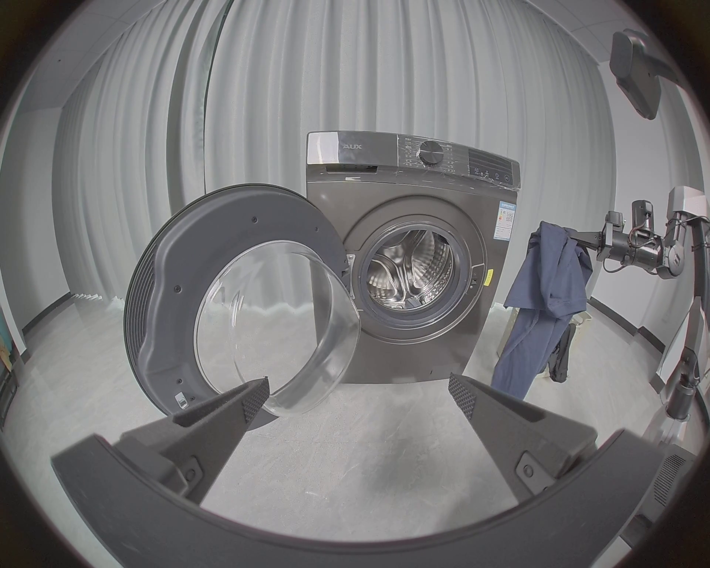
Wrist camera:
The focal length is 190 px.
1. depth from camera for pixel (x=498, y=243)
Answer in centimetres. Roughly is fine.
That's 48 cm.
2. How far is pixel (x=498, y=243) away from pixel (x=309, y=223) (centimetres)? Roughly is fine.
Roughly 53 cm.
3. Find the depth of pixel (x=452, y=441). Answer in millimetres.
I'd estimate 479 mm.
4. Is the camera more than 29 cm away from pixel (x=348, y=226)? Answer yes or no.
yes
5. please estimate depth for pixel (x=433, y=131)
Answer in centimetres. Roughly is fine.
78 cm or so.
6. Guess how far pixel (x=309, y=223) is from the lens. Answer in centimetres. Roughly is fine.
Roughly 32 cm from the viewpoint.
